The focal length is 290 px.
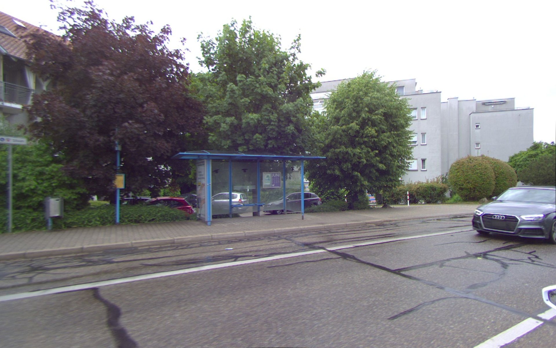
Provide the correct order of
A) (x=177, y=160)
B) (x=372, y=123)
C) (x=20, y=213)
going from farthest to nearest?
(x=372, y=123)
(x=177, y=160)
(x=20, y=213)

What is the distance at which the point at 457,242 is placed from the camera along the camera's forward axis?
6.82m

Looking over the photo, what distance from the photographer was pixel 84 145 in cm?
919

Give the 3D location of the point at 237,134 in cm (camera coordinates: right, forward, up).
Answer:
(-164, 1100, 155)

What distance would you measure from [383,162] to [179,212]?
10.3 metres

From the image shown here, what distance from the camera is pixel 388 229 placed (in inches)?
348

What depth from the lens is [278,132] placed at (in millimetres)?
11149

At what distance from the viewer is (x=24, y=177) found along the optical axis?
833cm

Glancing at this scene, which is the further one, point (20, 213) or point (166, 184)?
point (166, 184)

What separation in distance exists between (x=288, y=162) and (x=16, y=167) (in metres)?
10.9

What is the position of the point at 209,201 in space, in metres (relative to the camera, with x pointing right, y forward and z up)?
(-2.38, 9.68, -0.84)

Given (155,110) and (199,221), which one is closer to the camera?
(155,110)

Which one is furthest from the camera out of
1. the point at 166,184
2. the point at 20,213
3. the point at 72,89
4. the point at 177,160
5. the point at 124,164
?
the point at 166,184

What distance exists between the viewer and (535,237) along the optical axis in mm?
7415

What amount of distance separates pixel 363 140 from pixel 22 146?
44.0 ft

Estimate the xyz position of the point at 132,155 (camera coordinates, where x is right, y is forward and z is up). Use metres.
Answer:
(-4.90, 9.45, 0.66)

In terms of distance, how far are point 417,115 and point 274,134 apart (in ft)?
85.8

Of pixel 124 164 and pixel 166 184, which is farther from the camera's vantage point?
pixel 166 184

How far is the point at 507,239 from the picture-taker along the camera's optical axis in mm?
7457

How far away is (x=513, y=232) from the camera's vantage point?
8.07 meters

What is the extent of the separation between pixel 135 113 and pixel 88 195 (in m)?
3.07

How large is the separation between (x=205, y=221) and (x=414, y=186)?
62.7 feet

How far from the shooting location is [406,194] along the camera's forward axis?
70.2 ft
